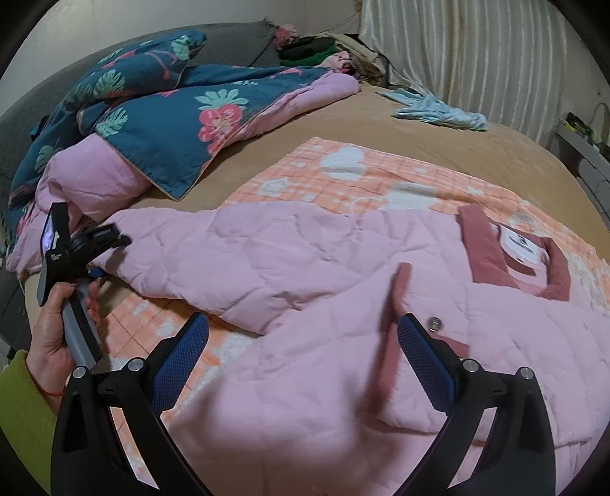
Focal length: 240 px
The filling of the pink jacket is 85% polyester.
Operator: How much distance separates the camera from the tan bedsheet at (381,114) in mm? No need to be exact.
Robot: 752 millimeters
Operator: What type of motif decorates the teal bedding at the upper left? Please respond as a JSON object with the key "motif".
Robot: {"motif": "floral"}
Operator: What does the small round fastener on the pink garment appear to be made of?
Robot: The small round fastener appears to be made of metal.
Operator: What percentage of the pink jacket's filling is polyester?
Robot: 85%
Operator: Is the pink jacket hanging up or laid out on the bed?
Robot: The pink jacket is laid out on the bed.
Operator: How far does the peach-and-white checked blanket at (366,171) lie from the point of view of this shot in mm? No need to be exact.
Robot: 421 millimeters
